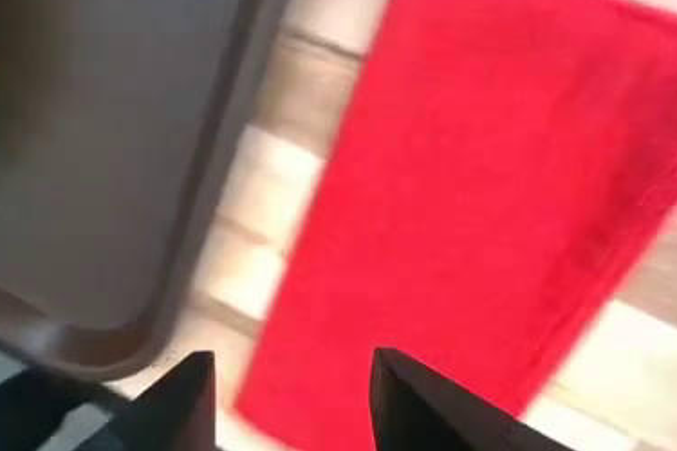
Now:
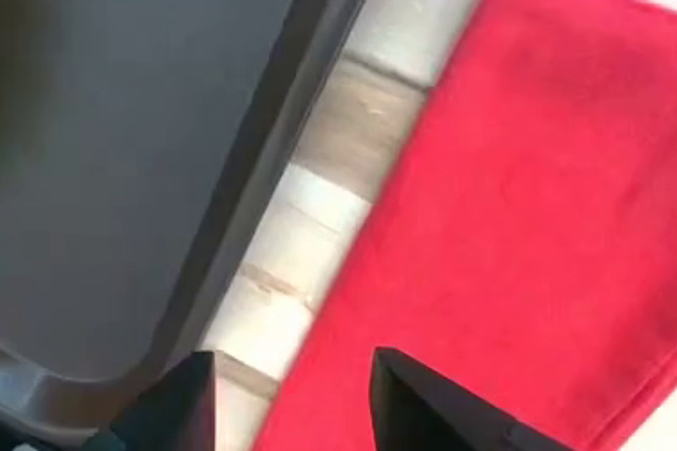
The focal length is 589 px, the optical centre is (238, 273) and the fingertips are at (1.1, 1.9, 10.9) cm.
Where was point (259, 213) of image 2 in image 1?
[221, 185]
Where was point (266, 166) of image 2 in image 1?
[225, 143]
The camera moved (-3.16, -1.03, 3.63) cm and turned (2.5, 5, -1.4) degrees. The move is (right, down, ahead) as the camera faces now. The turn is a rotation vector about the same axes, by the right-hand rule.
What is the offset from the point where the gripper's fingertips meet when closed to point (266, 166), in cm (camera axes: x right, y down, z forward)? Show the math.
Match in image 1: (225, 143)
Lens distortion: small
Without the rotation = (225, 143) rotated by (-2.5, -5, 1.4) degrees = (177, 168)
Disparity in x = 177 − 266 = -89 px
Pixels from centre = 177 − 238 = -61 px
Depth = (focal length × move right − pixels from centre × move ahead) ÷ disparity = (589 × (-3.16) − (-61) × 3.63) ÷ (-89) = (-1861.24 − (-221.43)) ÷ (-89) = -1639.81 ÷ (-89) = 18.4 cm
Right of the camera = (x − centre x) × depth ÷ focal length = (266 − 238) × 18.4 ÷ 589 = 0.9 cm
Down from the camera = (y − centre y) × depth ÷ focal length = (166 − 273) × 18.4 ÷ 589 = -3.3 cm
From the fingertips = (right, down, depth) − fingertips = (0.9, -3.3, 18.4) − (1.1, 1.9, 10.9) = (-0.2, -5.2, 7.5) cm
Would closing now pinch that exact spot? no
